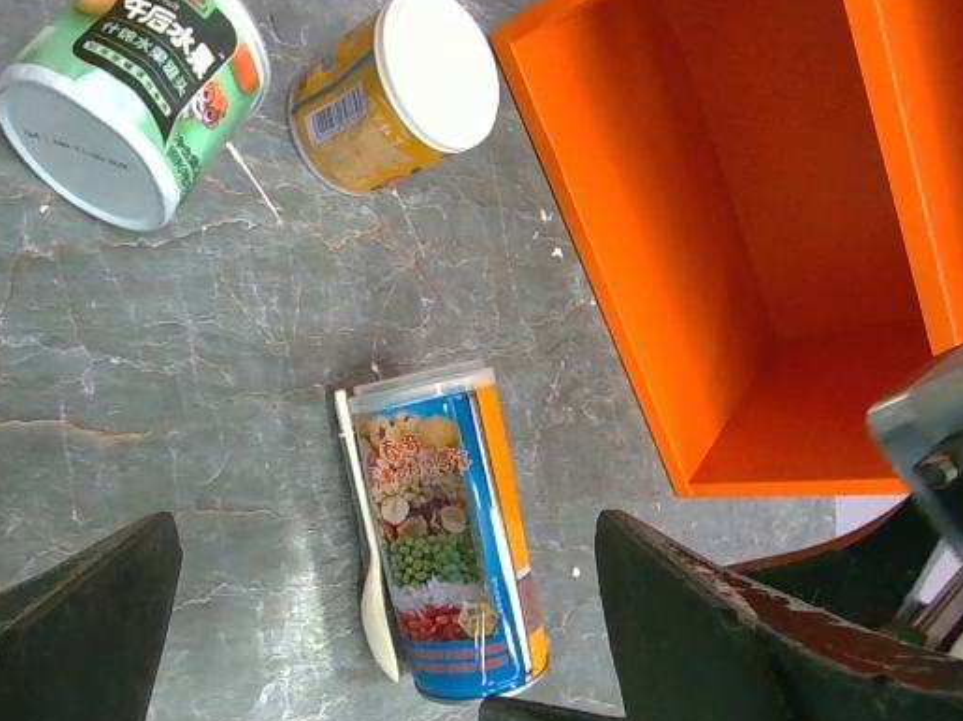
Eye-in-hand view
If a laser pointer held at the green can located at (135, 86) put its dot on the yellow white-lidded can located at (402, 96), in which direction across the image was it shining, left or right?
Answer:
right
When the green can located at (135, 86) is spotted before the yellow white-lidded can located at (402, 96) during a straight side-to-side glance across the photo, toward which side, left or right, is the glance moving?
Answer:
right
